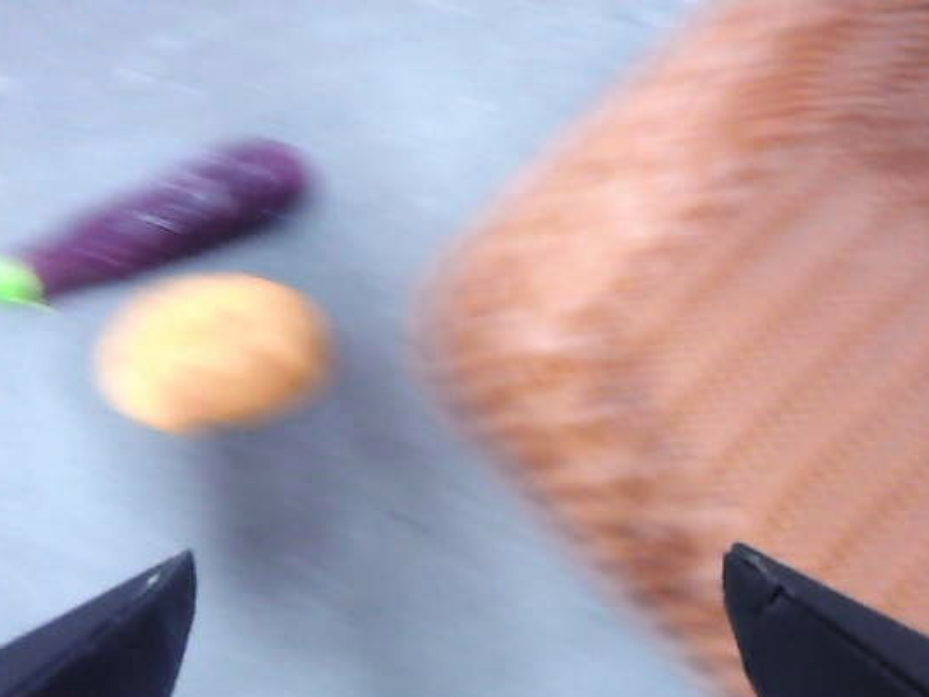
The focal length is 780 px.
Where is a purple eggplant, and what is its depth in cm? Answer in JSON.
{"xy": [230, 190], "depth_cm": 38.6}
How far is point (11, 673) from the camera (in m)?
0.080
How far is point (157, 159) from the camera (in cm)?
44.4
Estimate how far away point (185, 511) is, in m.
0.352
